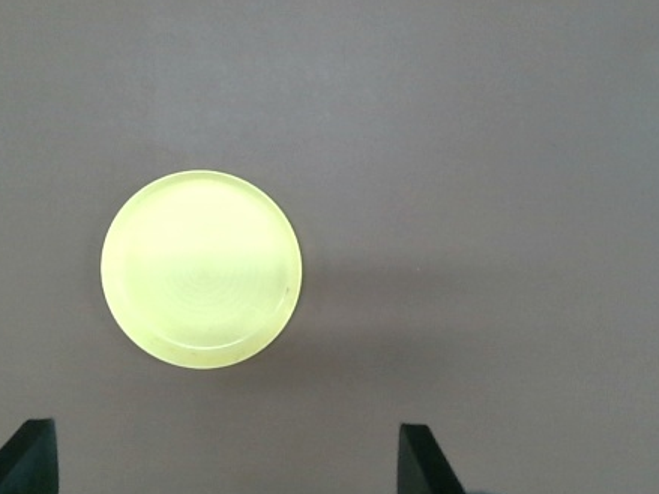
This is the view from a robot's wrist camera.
end effector to the round pastel-yellow plate seen at (203, 269) axial: 0.388 metres
